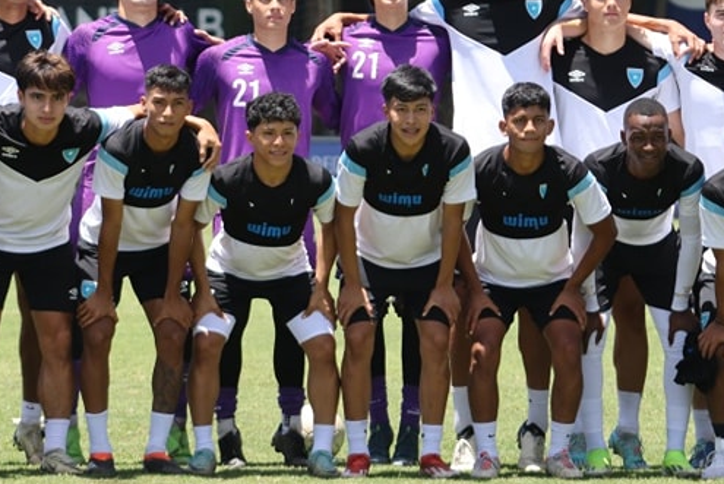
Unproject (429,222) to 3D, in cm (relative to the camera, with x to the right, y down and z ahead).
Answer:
(27, -8, 1698)

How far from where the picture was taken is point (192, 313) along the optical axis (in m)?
16.9

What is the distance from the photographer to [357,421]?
16666 millimetres

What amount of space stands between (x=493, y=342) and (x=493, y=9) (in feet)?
7.85

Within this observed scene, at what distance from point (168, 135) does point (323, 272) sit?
841 mm

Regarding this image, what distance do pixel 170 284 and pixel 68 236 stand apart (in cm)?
50

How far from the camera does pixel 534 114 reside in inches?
651

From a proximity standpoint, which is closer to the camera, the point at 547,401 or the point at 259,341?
the point at 547,401

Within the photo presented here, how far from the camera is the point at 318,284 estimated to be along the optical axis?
16.9 m

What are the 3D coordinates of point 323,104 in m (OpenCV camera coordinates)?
(-0.17, -0.62, 18.68)

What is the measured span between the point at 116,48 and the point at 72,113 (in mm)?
1583

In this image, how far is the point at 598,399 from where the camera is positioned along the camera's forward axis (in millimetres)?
17276

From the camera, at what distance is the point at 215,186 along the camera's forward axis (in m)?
16.8

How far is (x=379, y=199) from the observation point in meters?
16.9

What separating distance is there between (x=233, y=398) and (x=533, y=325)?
1.32m

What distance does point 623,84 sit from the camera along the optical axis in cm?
1798

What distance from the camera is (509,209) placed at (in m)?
17.0

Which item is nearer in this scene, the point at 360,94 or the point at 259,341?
the point at 360,94

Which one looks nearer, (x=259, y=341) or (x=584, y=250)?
(x=584, y=250)

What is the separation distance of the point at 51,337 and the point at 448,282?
5.27ft

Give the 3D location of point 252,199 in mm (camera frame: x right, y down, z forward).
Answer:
(-444, -172, 16853)
